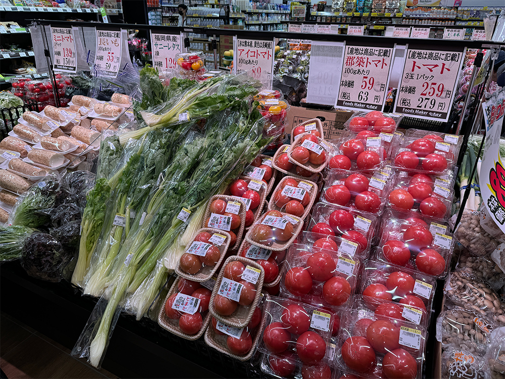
In three-dimensional space, how far apart are the packaged tomato tray at pixel column 397, row 285 and the plastic wrapped tomato pack at pixel column 319, row 274? 0.172 m.
In three-dimensional space, how far apart are the wrapped long yam at pixel column 26, row 168 and the white price card at pixel column 364, row 77? 1.138 m.
In three-dimensional space, how far apart are the red tomato at pixel column 358, row 354 and the cardboard box at pixel column 326, row 118? 0.858 m.
In three-dimensional space, how far apart are point column 168, row 313 and point column 414, row 262? 0.583 m.
In three-dimensional space, how far apart are point column 327, row 39 and point column 21, row 141? 1.142 m.
depth check: the white price card at pixel column 364, row 77 beyond the packaged tomato tray at pixel column 397, row 285? Yep.
What depth does the camera see the wrapped long yam at pixel column 26, row 168 at? 1.274 m.
